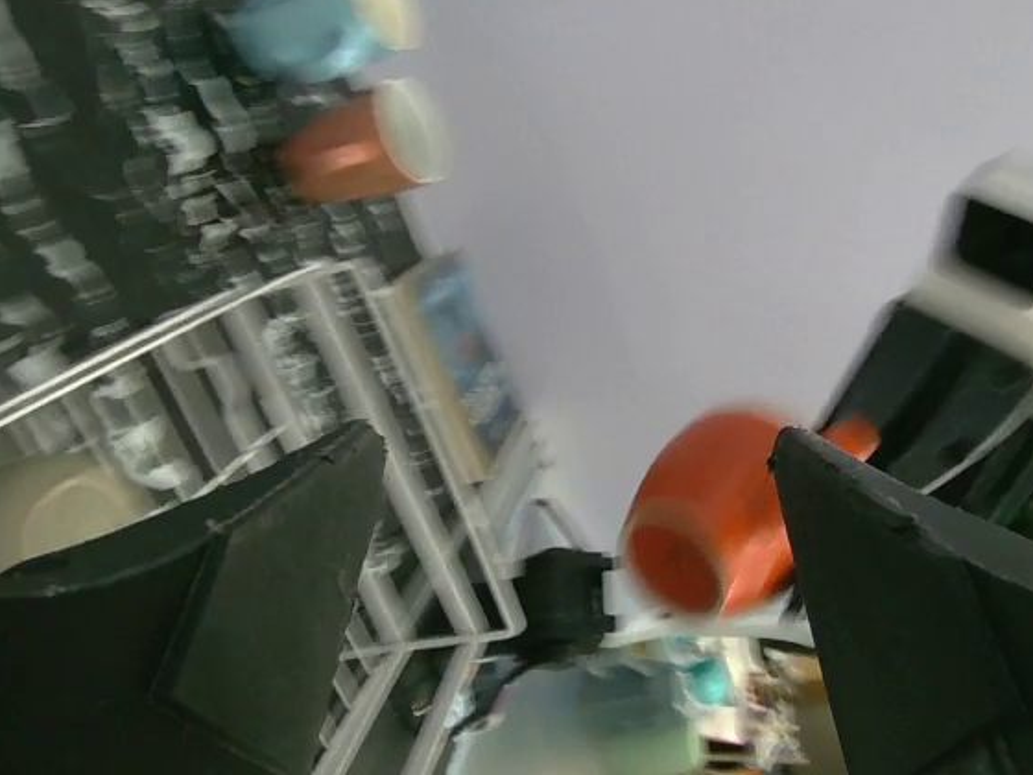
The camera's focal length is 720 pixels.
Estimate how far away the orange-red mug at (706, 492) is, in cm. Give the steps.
Actual size ≈ 6.0 cm
Edges: (705, 416), (708, 615)
Apparent size = √((708 − 705)² + (615 − 416)²) = 199 px
Distance from the camera = focal length × actual size ÷ apparent size = 720 × 6.0 ÷ 199 = 21.7 cm
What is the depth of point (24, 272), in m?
0.349
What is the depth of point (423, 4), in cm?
72.7
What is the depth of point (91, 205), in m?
0.390
